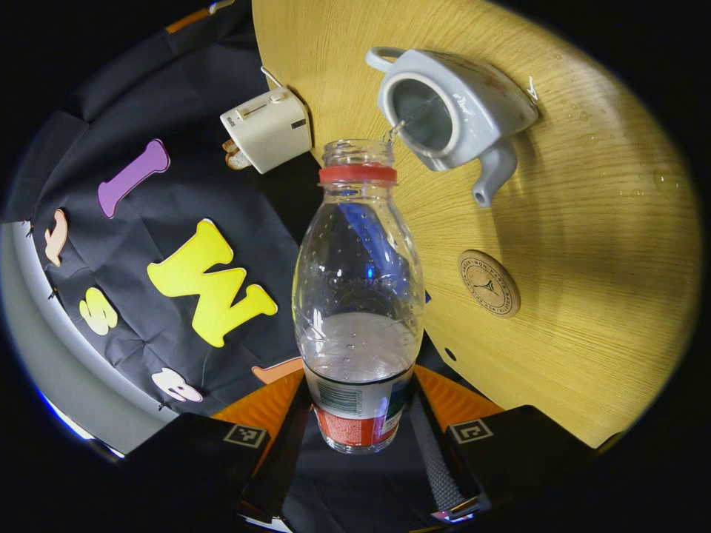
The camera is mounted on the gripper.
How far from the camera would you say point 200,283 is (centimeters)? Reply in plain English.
Its depth is about 56.3 cm.
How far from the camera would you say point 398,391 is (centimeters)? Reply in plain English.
Its depth is about 10.0 cm.
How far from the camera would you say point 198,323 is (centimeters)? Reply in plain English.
Its depth is about 58.2 cm.
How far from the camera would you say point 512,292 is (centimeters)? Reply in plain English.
Its depth is about 20.1 cm.
